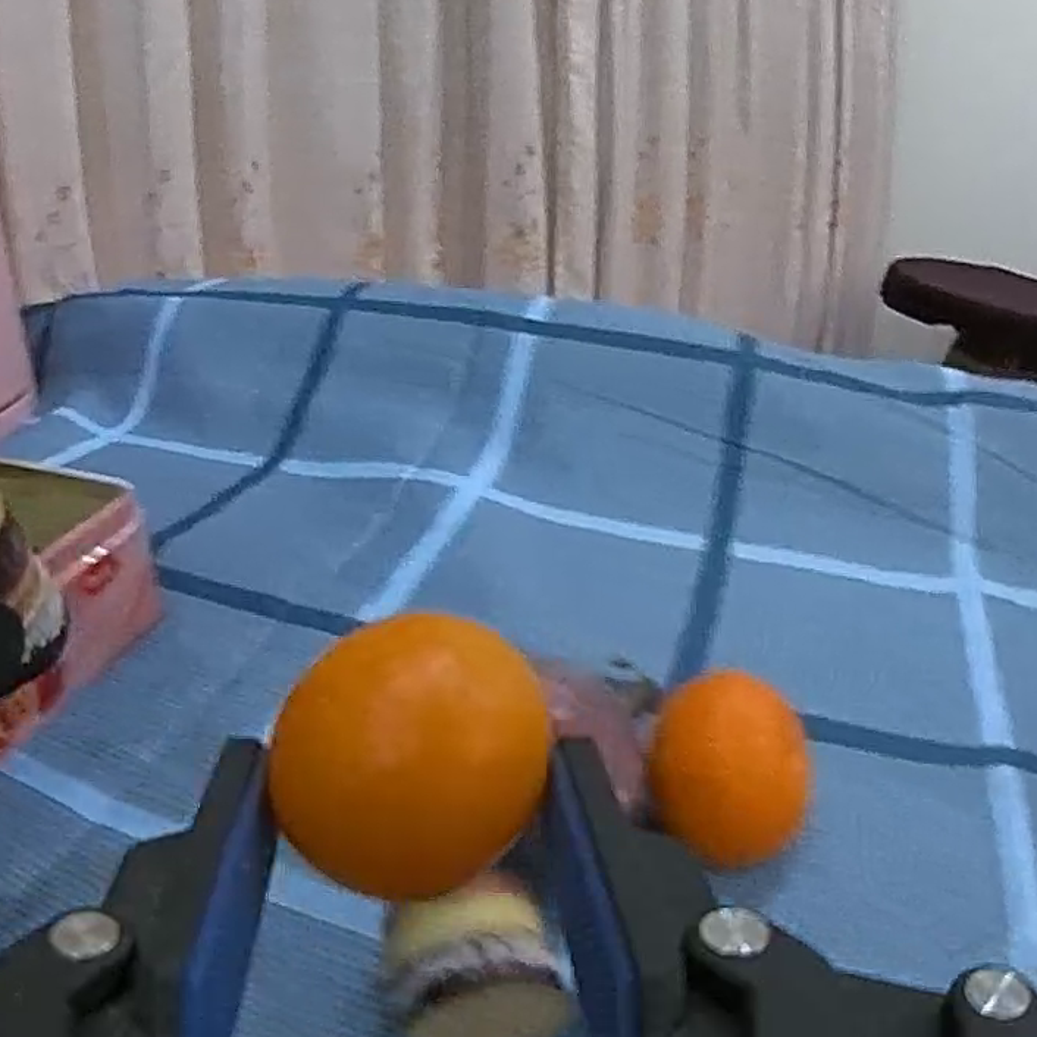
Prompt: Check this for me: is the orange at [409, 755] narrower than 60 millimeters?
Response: yes

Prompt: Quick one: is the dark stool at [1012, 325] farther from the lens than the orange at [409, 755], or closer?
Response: farther

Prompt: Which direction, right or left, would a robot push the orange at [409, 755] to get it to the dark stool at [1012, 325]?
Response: right

